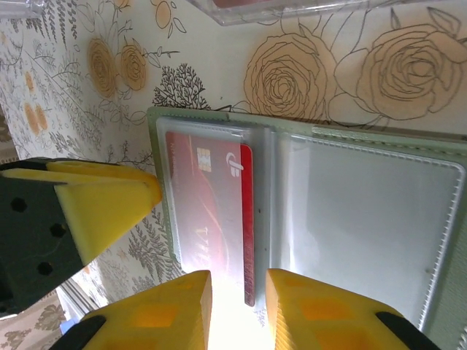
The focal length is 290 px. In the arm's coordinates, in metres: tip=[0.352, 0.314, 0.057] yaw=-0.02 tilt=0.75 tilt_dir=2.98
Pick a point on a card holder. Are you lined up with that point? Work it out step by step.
Card holder: pixel (360, 209)
Going straight down, the gripper lands at: (296, 237)
Offset right in the picture ≈ 0.024 m
Offset up in the picture ≈ 0.020 m
Picture right, in the arm's axes = (cos(yaw), sin(yaw)) = (cos(-0.02), sin(-0.02)) = (1.000, -0.020)
Picture up, in the arm's axes = (-sin(yaw), cos(yaw)) = (0.020, 1.000)
Move = offset right × picture right + offset up × picture up = 0.024 × (1.000, -0.020) + 0.020 × (0.020, 1.000) = (0.024, 0.020) m
New position = tip + move = (0.352, 0.314) + (0.024, 0.020) = (0.376, 0.334) m
Length of the move = √(0.024² + 0.020²) = 0.031 m
Lined up (within 0.02 m)? 0.031 ≥ 0.02, so no
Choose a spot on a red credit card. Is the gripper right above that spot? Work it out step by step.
Red credit card: pixel (211, 170)
Going straight down, the gripper lands at: (296, 237)
Offset right in the picture ≈ -0.041 m
Offset up in the picture ≈ 0.023 m
Picture right, in the arm's axes = (cos(yaw), sin(yaw)) = (cos(-0.02), sin(-0.02)) = (1.000, -0.020)
Picture up, in the arm's axes = (-sin(yaw), cos(yaw)) = (0.020, 1.000)
Move = offset right × picture right + offset up × picture up = -0.041 × (1.000, -0.020) + 0.023 × (0.020, 1.000) = (-0.041, 0.024) m
New position = tip + move = (0.352, 0.314) + (-0.041, 0.024) = (0.311, 0.338) m
Length of the move = √((-0.041)² + 0.024²) = 0.048 m
Lined up (within 0.02 m)? 0.048 ≥ 0.02, so no
